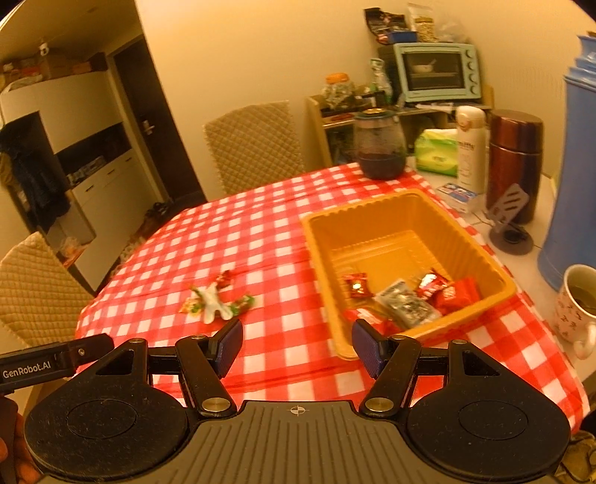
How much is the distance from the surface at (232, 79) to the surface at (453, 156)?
They're about 1194 mm apart.
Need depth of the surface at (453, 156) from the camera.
It's 564 mm away.
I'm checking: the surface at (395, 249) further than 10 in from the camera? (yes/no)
Yes.
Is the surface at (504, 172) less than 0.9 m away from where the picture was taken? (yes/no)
Yes.
